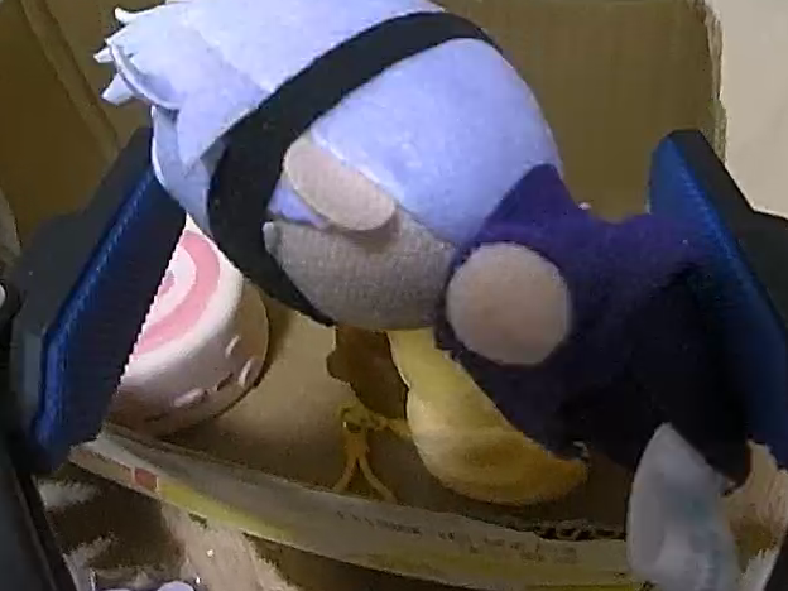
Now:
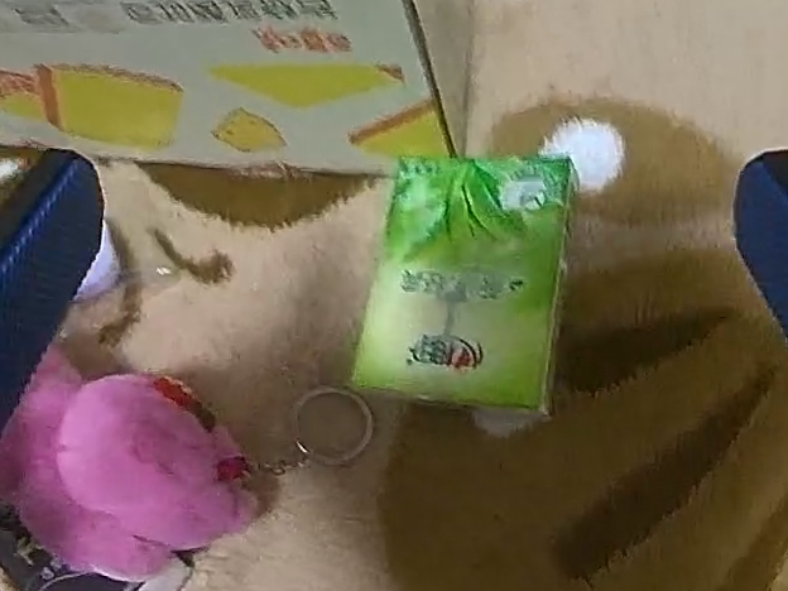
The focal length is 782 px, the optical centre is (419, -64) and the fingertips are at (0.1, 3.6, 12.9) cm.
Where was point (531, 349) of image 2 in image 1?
out of view
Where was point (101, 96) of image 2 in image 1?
[219, 506]
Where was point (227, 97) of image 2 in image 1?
[389, 549]
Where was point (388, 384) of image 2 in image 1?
out of view
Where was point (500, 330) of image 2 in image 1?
out of view
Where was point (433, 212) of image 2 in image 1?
out of view
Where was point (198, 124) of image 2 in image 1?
[338, 549]
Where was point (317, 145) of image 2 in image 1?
[482, 582]
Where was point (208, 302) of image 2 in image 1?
out of view
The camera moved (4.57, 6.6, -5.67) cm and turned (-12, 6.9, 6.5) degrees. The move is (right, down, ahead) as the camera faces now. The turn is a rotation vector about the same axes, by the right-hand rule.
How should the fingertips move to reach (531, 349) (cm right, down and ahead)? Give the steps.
Match in image 1: out of view, so can't triangulate
Estimated depth: about 18.2 cm
Right of the camera: about 2.9 cm
Down from the camera: about 10.7 cm
Offset = (right, down, depth) - fingertips = (2.9, 10.7, 18.2) - (0.1, 3.6, 12.9) = (2.8, 7.1, 5.3) cm
Would the fingertips close on that exact spot? no
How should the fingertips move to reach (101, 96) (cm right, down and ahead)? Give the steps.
Match in image 1: (219, 506)
Lens distortion: too large to triangulate
Estimated depth: about 23.4 cm
Right of the camera: about -10.3 cm
Down from the camera: about 5.2 cm
Offset = (right, down, depth) - fingertips = (-10.3, 5.2, 23.4) - (0.1, 3.6, 12.9) = (-10.4, 1.6, 10.5) cm
Would the fingertips close on that exact spot? no
